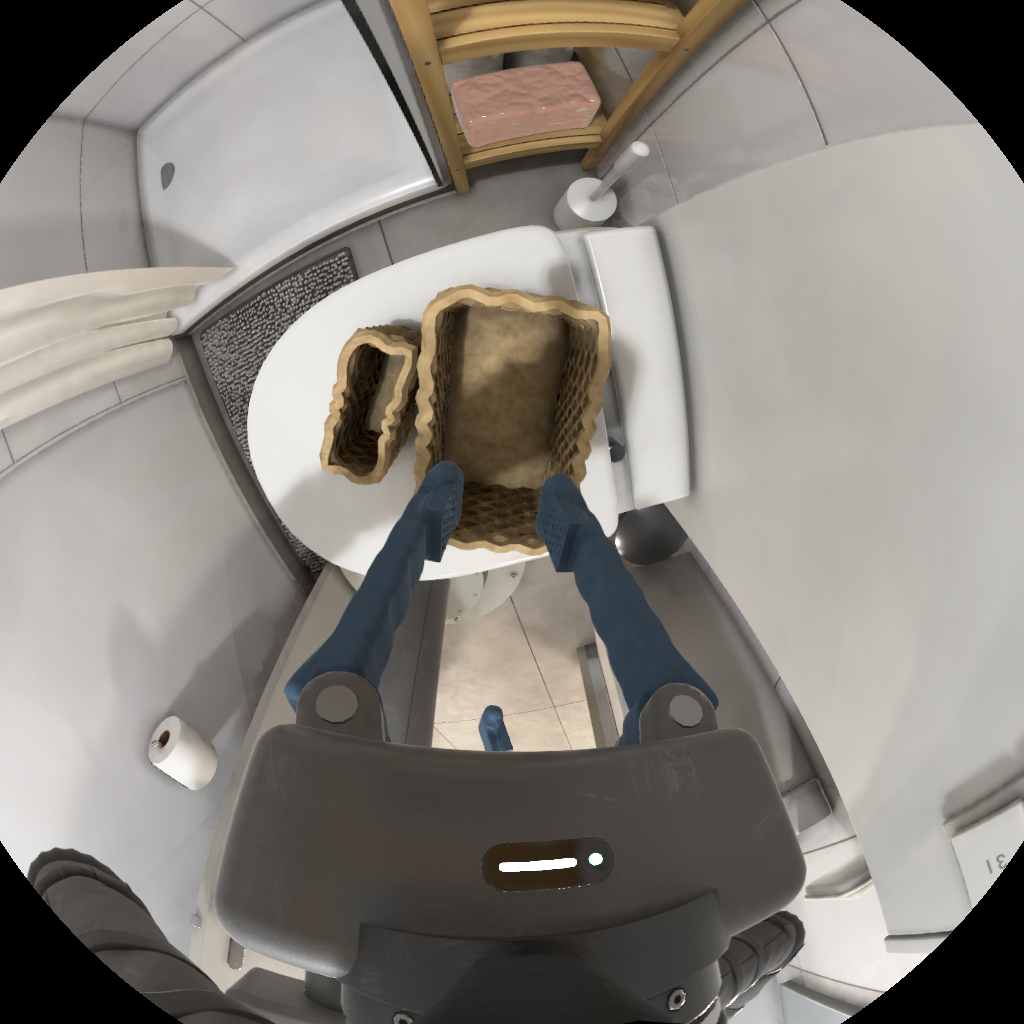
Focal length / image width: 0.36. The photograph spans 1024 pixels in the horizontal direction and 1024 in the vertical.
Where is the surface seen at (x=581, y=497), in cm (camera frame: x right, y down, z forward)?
(3.1, -0.7, 16.3)

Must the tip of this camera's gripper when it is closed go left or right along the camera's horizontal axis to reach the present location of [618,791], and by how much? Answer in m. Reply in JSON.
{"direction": "right", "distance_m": 0.022}

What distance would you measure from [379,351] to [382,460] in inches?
4.50

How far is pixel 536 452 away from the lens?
1.228 feet

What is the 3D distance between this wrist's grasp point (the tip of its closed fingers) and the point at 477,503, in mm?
180

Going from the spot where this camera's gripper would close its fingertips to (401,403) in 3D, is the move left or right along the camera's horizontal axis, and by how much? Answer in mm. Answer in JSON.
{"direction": "left", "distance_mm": 75}

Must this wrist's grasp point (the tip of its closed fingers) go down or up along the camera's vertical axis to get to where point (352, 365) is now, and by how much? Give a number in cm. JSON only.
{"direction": "up", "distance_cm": 10.3}

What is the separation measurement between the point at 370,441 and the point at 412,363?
0.127 metres

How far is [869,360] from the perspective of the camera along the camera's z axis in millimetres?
120

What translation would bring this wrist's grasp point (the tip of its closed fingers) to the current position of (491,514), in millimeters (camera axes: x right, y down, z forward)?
(-13, 9, 163)

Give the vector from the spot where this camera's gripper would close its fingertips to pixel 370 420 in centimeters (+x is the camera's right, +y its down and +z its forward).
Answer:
(-13.9, -8.7, 17.1)

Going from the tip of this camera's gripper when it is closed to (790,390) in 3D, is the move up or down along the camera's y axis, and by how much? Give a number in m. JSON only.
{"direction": "up", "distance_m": 0.082}

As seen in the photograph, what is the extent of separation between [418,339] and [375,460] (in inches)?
4.36

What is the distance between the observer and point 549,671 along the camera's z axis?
1325mm

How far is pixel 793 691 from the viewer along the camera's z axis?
25.4 cm

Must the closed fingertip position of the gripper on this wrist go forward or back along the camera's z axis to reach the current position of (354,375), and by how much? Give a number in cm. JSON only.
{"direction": "forward", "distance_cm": 7.7}

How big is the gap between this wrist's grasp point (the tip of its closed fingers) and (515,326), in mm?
211

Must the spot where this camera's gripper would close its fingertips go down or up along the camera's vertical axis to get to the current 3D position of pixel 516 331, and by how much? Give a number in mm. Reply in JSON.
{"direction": "up", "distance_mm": 161}

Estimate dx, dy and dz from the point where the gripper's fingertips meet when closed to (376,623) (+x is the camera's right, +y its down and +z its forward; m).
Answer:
(-0.029, 0.035, -0.090)

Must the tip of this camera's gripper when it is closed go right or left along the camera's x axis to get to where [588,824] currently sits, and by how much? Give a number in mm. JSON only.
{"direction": "right", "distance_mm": 17}
